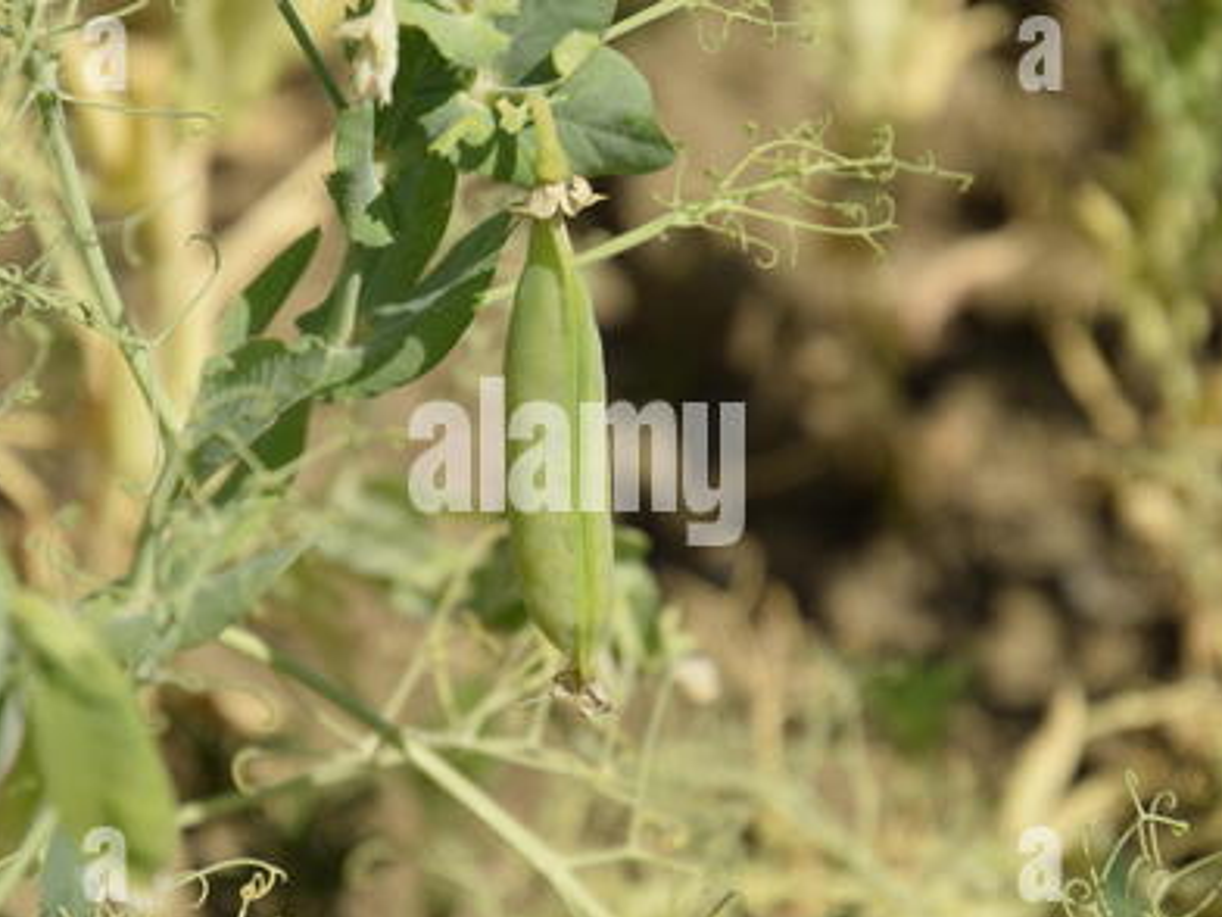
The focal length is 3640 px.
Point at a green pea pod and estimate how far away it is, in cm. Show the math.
Location: (587, 488)
Opposite edges: (550, 219), (581, 693)
Size in the image = √((581 − 550)² + (693 − 219)²) = 475 px
Real size ≈ 6.4 cm
Distance from the camera = focal length × real size ÷ size in the image = 3640 × 6.4 ÷ 475 = 49.0 cm
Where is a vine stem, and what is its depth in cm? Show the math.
Location: (104, 288)
Opposite edges: (35, 45), (148, 575)
Size in the image = √((148 − 35)² + (575 − 45)²) = 542 px
Real size ≈ 7.5 cm
Distance from the camera = focal length × real size ÷ size in the image = 3640 × 7.5 ÷ 542 = 50.4 cm
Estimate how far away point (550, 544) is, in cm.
49.1
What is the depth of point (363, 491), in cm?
70.1
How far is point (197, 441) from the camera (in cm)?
51.3
